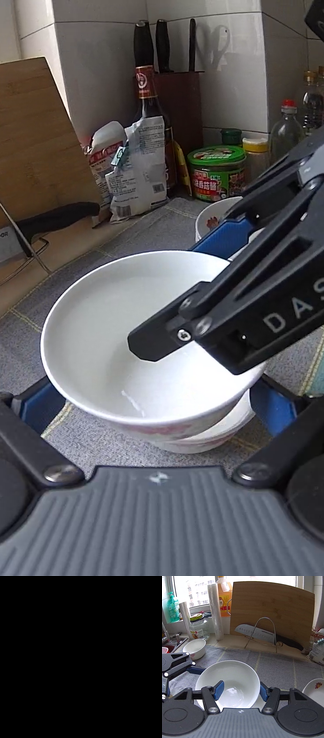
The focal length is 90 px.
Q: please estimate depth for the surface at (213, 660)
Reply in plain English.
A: Estimated at 367 millimeters.
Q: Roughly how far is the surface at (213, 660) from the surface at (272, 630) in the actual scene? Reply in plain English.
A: I get 266 millimeters.
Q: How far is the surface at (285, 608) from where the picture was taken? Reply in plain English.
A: The depth is 301 millimeters.
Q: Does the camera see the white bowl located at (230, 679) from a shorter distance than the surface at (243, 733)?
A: no
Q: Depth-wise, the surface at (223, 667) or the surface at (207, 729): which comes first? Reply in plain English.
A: The surface at (207, 729) is nearer.
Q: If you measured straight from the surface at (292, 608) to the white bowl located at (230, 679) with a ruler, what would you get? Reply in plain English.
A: About 344 millimeters apart.
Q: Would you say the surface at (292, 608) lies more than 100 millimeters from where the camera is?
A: yes
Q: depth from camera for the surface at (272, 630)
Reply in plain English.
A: It's about 347 millimeters away.
